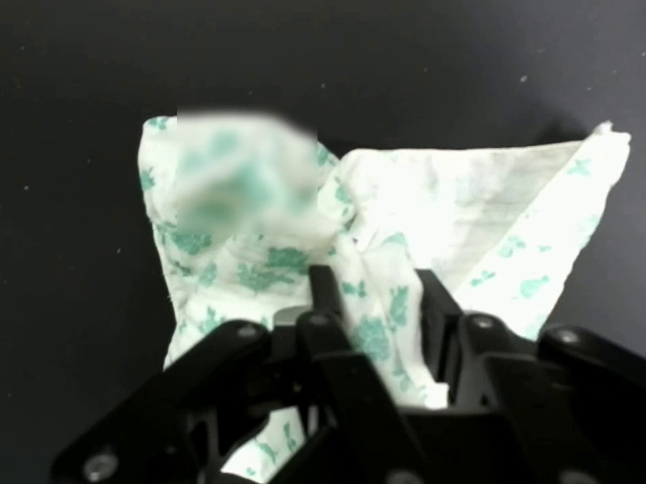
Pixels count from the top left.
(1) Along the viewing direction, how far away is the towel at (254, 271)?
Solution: 180 millimetres
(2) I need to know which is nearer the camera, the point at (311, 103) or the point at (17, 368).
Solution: the point at (311, 103)
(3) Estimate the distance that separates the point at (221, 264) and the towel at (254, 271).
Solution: 13 millimetres
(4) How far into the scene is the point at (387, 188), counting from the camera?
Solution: 187 millimetres
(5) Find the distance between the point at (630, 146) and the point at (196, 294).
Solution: 167 millimetres
